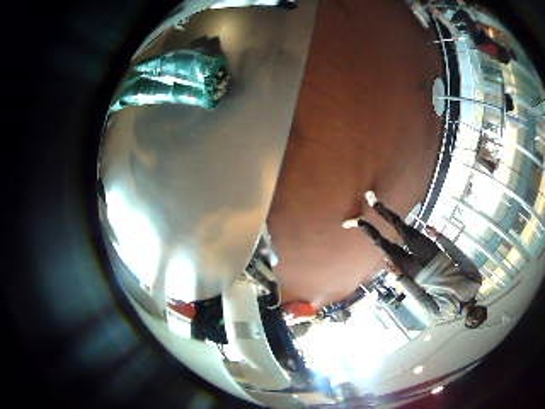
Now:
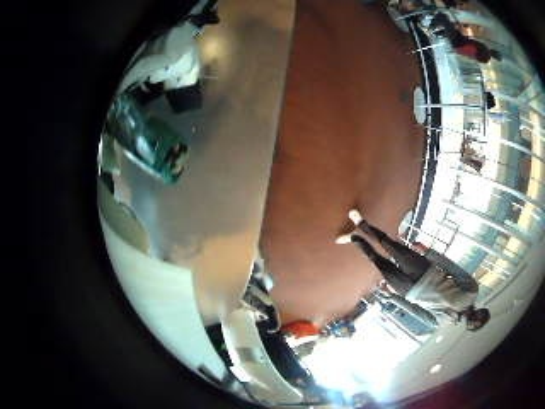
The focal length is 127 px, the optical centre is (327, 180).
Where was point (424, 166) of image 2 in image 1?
[439, 159]
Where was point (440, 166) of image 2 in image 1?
[454, 161]
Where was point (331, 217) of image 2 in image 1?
[341, 199]
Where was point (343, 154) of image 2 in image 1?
[358, 137]
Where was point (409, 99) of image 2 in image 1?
[428, 89]
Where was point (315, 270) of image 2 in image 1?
[320, 250]
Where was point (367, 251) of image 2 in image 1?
[374, 235]
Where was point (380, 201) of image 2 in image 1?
[391, 190]
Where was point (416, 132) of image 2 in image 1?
[433, 123]
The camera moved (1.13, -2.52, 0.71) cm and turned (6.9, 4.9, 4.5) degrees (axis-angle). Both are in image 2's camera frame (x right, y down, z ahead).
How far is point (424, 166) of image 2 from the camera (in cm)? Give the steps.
In image 1: (439, 159)
Lens distortion: too large to triangulate
Estimated depth: about 222.0 cm
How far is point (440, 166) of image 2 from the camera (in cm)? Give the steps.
In image 1: (454, 161)
Lens distortion: too large to triangulate
Estimated depth: about 210.9 cm
